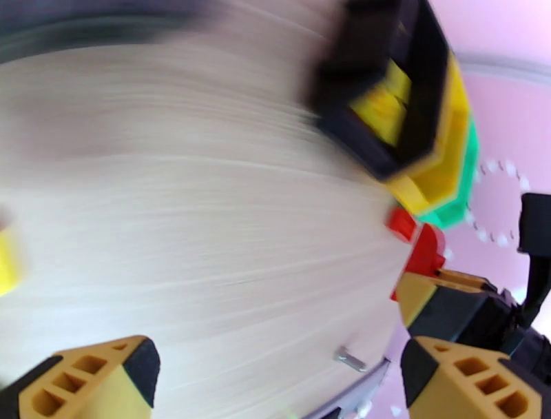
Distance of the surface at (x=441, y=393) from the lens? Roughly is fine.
0.06 meters

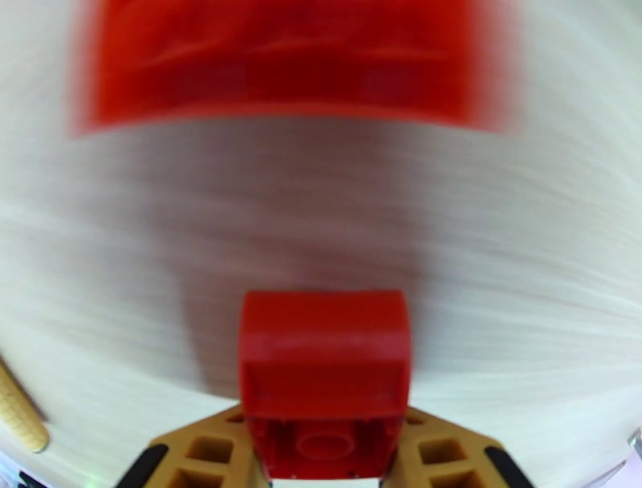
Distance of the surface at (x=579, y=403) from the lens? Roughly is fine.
0.12 meters

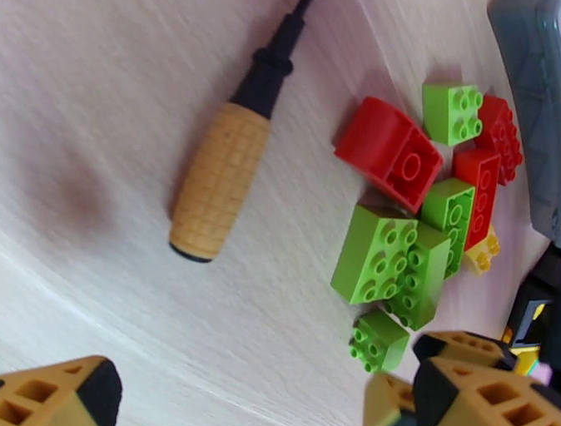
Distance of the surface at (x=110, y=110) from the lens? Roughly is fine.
0.11 meters

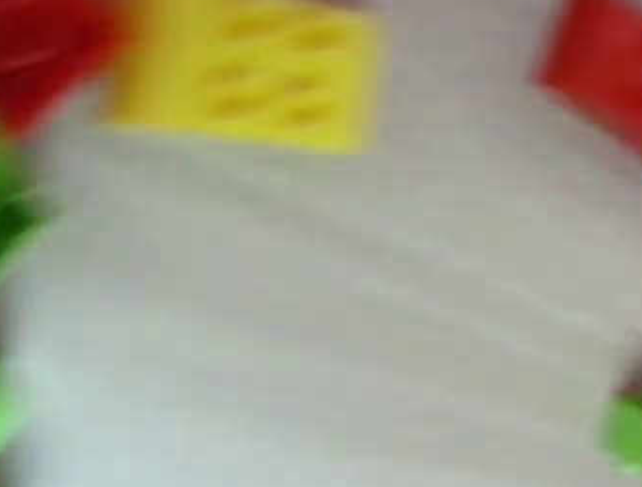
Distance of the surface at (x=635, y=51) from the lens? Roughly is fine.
0.22 meters

